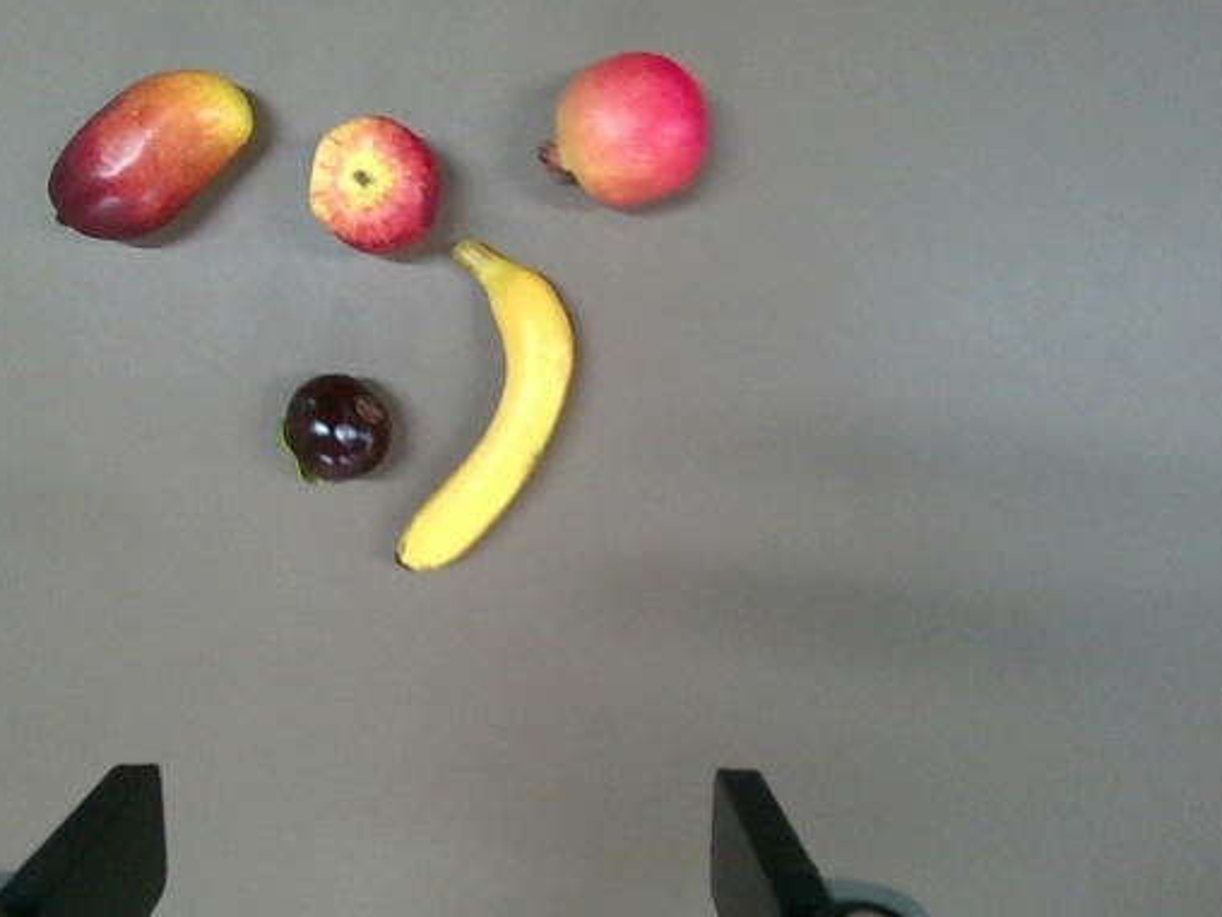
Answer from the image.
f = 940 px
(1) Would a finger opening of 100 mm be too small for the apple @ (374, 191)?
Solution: no
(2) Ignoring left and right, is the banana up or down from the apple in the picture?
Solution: down
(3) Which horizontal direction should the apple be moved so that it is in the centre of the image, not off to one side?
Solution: right
